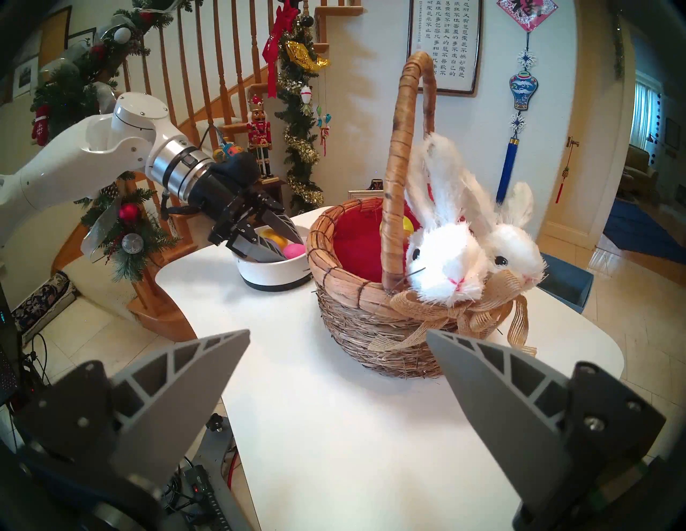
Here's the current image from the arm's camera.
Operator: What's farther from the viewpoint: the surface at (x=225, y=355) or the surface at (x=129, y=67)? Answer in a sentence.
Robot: Between the surface at (x=225, y=355) and the surface at (x=129, y=67), the object deeper in the scene is the surface at (x=129, y=67).
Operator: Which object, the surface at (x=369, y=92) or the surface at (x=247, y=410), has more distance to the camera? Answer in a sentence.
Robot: Depth comparison of the surface at (x=369, y=92) and the surface at (x=247, y=410): the farther is the surface at (x=369, y=92).
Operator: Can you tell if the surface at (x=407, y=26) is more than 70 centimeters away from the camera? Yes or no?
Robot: Yes.
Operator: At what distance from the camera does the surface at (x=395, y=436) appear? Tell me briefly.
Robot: The surface at (x=395, y=436) sits 20.7 centimeters from the camera.
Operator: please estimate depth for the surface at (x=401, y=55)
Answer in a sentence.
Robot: The surface at (x=401, y=55) appears at a camera distance of 120.4 centimeters.
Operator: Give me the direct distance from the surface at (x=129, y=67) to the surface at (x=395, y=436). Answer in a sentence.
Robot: A straight line from the surface at (x=129, y=67) to the surface at (x=395, y=436) would be 225.4 centimeters long.
